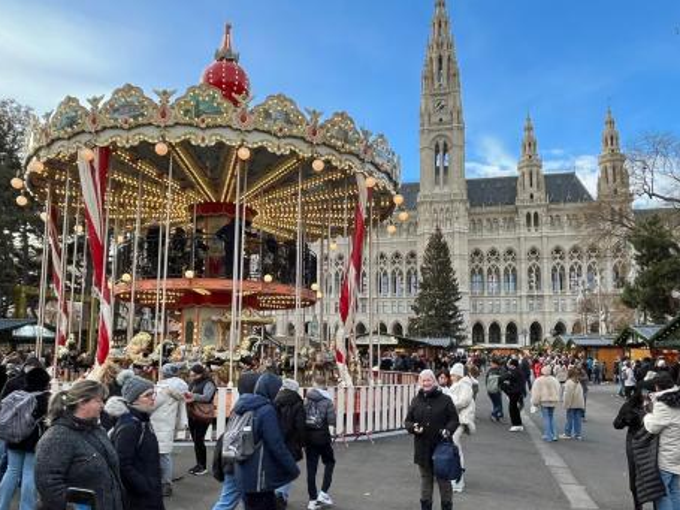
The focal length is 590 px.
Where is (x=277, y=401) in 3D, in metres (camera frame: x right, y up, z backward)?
(-0.65, -1.50, -5.97)

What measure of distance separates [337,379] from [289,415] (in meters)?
7.49

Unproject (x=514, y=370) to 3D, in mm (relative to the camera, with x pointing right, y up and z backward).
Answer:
(4146, -2737, -13922)

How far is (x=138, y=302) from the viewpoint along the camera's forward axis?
1856cm

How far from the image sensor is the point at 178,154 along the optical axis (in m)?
14.0

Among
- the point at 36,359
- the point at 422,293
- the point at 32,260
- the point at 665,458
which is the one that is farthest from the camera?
the point at 422,293

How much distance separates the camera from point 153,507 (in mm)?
3761

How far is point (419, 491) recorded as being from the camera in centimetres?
732

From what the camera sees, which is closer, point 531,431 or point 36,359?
point 36,359

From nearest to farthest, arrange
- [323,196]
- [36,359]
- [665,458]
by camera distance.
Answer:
1. [665,458]
2. [36,359]
3. [323,196]

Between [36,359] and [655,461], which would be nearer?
[655,461]

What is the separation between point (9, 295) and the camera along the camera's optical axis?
1277 inches

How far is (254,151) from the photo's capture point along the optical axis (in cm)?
1369

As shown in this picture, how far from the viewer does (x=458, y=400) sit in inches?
339

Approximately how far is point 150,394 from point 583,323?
258 feet

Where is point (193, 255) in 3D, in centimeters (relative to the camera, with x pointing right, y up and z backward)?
(-367, 0, -1468)

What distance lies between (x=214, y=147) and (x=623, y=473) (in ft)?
35.1

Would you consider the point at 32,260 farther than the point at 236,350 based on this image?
Yes

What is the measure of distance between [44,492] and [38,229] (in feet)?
115

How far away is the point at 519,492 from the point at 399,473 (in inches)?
67.4

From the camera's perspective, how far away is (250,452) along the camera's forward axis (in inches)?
174

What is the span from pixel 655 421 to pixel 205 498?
4891 millimetres

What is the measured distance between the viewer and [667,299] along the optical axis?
3559 cm
